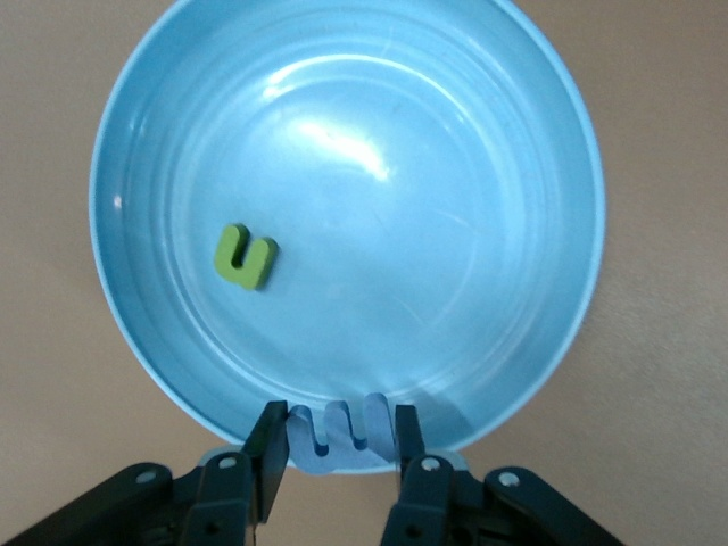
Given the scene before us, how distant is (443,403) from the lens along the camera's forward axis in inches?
7.20

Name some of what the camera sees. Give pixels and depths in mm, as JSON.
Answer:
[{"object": "blue plate", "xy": [455, 228], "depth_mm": 180}, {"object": "pale blue wavy letter", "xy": [339, 435], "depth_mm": 150}]

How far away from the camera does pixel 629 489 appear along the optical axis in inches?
7.49

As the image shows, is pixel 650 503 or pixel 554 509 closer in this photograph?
pixel 554 509

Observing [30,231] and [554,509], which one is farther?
[30,231]

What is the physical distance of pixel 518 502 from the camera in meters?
0.100

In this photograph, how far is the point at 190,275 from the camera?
0.654 ft

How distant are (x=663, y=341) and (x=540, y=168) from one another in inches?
3.50

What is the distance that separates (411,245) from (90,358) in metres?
0.176

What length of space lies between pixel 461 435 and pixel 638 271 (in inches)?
3.80

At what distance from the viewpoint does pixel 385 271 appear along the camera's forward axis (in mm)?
188

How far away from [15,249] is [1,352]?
0.190ft

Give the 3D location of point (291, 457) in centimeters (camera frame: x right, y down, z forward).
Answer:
(-2.6, 6.2, 15.1)

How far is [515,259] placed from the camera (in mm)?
173

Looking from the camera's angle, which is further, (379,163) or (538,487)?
(379,163)

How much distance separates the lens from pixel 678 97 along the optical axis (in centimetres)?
16.4

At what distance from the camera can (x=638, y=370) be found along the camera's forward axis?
182mm

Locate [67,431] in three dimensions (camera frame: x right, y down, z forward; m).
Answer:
(-0.162, 0.083, 0.236)
